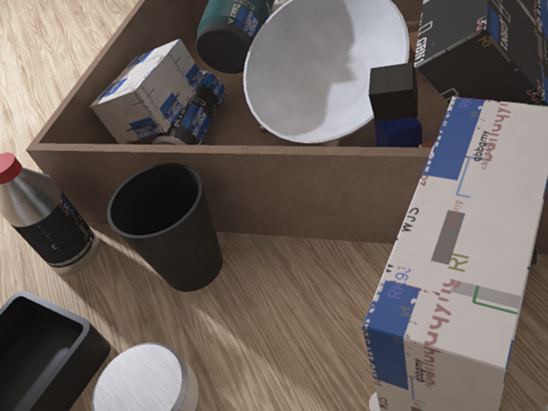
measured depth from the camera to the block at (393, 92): 48.9 cm
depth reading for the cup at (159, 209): 54.1 cm
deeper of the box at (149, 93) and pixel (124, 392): The box at (149, 93)
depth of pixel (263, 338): 48.7 cm
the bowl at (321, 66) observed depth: 63.8 cm
